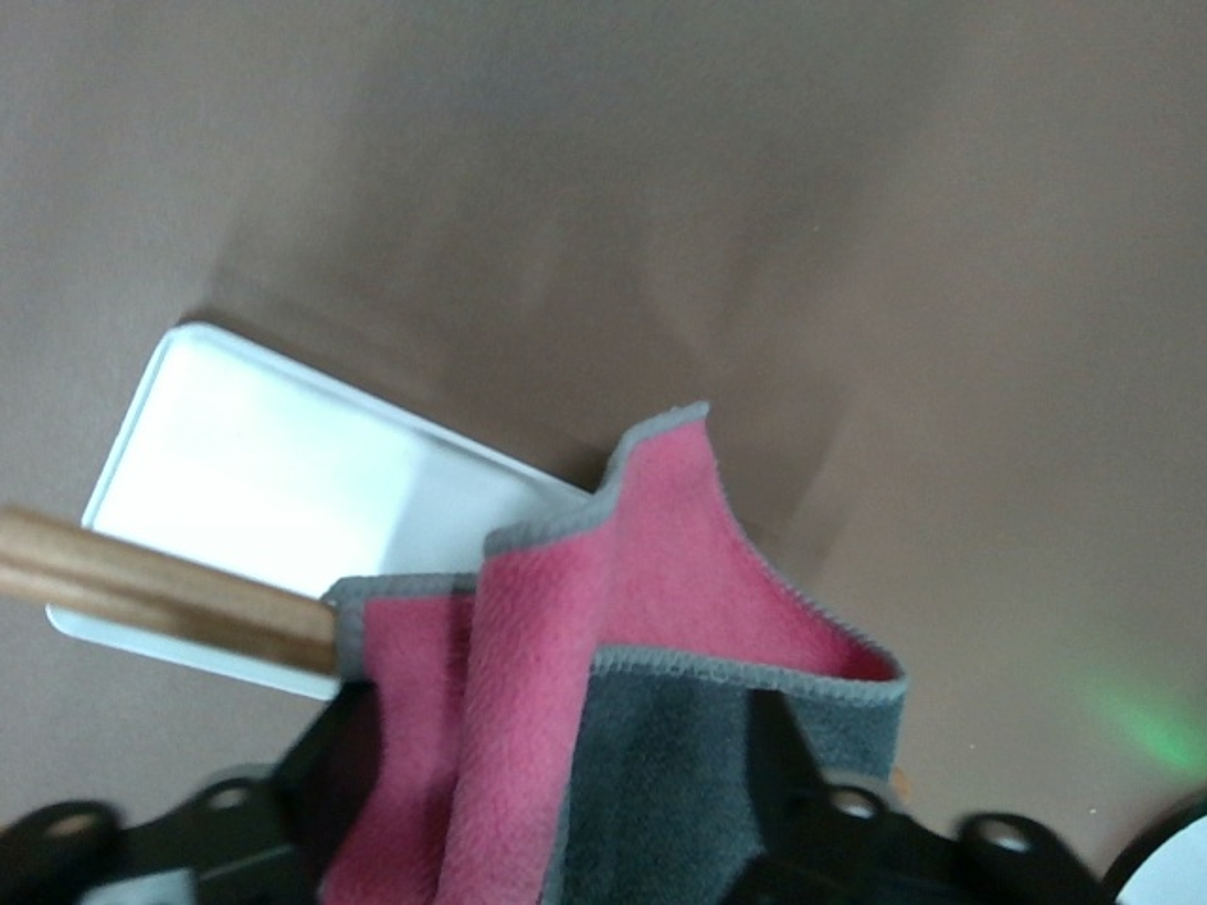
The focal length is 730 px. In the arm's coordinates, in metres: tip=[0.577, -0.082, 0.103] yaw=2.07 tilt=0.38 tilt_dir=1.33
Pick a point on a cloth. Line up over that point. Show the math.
Cloth: at (642, 623)
Where the gripper would land: (563, 736)
Gap right in the picture ~ 0.026 m
Gap up in the picture ~ 0.011 m
Picture right, in the arm's axes = (cos(yaw), sin(yaw)) = (cos(2.07), sin(2.07)) = (-0.479, 0.878)
Picture up, in the arm's axes = (-sin(yaw), cos(yaw)) = (-0.878, -0.479)
Move = gap right * picture right + gap up * picture up = 0.026 * (-0.479, 0.878) + 0.011 * (-0.878, -0.479) = (-0.022, 0.018) m
Target = tip + move = (0.577, -0.082) + (-0.022, 0.018) = (0.555, -0.064) m
Length of the move = sqrt((-0.022)**2 + 0.018**2) = 0.028 m
Already lined up (within 0.02 m)? 0.028 >= 0.02, so no
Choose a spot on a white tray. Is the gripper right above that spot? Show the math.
White tray: at (283, 453)
Where the gripper would land: (563, 736)
Gap right in the picture ~ -0.063 m
Gap up in the picture ~ 0.043 m
Picture right, in the arm's axes = (cos(yaw), sin(yaw)) = (cos(2.07), sin(2.07)) = (-0.479, 0.878)
Picture up, in the arm's axes = (-sin(yaw), cos(yaw)) = (-0.878, -0.479)
Move = gap right * picture right + gap up * picture up = -0.063 * (-0.479, 0.878) + 0.043 * (-0.878, -0.479) = (-0.008, -0.076) m
Target = tip + move = (0.577, -0.082) + (-0.008, -0.076) = (0.569, -0.158) m
Length of the move = sqrt((-0.008)**2 + (-0.076)**2) = 0.076 m
Lined up (within 0.02 m)? 0.076 >= 0.02, so no
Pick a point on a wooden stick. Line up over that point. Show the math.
Wooden stick: at (151, 587)
Where the gripper would land: (563, 736)
Gap right in the picture ~ -0.075 m
Gap up in the picture ~ 0.049 m
Picture right, in the arm's axes = (cos(yaw), sin(yaw)) = (cos(2.07), sin(2.07)) = (-0.479, 0.878)
Picture up, in the arm's axes = (-sin(yaw), cos(yaw)) = (-0.878, -0.479)
Move = gap right * picture right + gap up * picture up = -0.075 * (-0.479, 0.878) + 0.049 * (-0.878, -0.479) = (-0.007, -0.089) m
Target = tip + move = (0.577, -0.082) + (-0.007, -0.089) = (0.570, -0.171) m
Length of the move = sqrt((-0.007)**2 + (-0.089)**2) = 0.089 m
Already lined up (within 0.02 m)? 0.089 >= 0.02, so no
